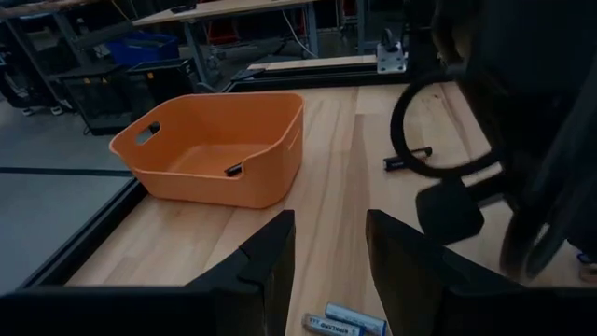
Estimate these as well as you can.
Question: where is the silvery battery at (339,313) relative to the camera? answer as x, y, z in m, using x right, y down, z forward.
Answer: (0.027, 0.102, 0.215)

